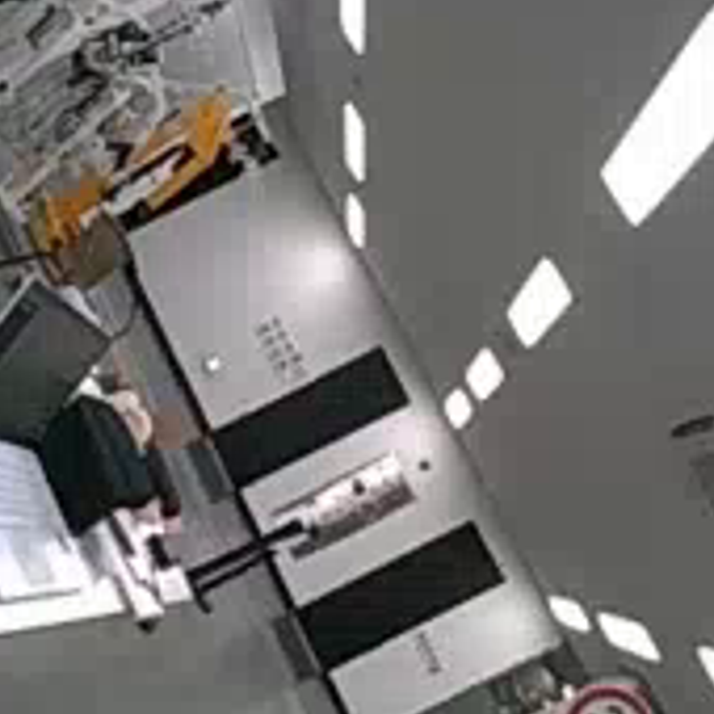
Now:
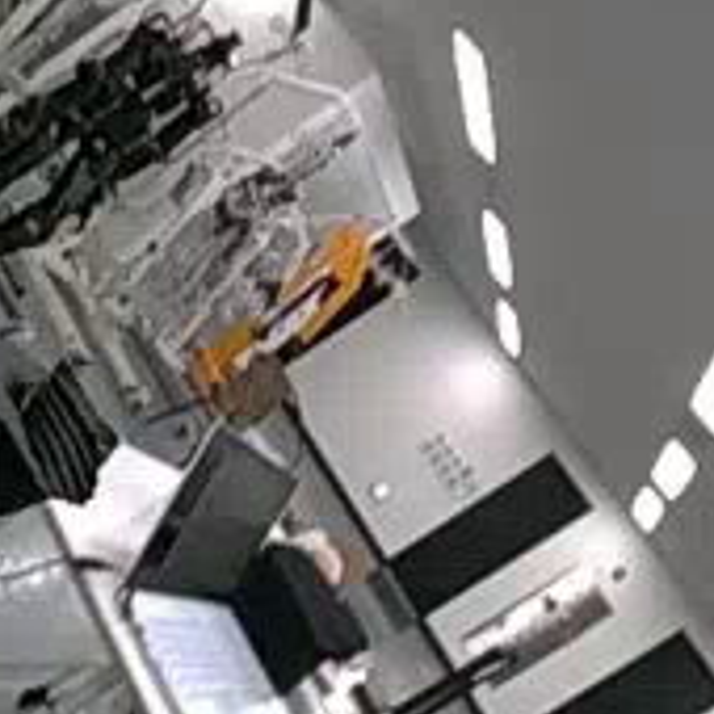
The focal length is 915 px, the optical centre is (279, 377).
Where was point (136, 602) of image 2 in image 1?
out of view
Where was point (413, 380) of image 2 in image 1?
[258, 261]
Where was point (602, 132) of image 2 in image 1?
[464, 42]
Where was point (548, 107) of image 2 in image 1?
[418, 7]
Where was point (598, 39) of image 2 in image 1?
out of view
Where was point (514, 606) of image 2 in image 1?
[325, 487]
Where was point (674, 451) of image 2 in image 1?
[487, 357]
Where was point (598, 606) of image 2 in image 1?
[402, 494]
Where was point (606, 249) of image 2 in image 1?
[453, 158]
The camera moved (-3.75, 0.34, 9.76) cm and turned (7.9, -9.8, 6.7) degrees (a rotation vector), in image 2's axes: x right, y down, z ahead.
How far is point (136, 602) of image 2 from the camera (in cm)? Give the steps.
In image 1: out of view, so can't triangulate
Depth by eye: about 107.9 cm
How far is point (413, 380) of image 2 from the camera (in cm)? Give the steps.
In image 1: (258, 261)
Lens distortion: small
With the camera's turn undone = (258, 261) rotated by (-7.9, 9.8, -6.7) degrees = (409, 381)
Parallax in x = 409 - 413 = -4 px, too small to triangulate
Depth by eye: about 946.0 cm
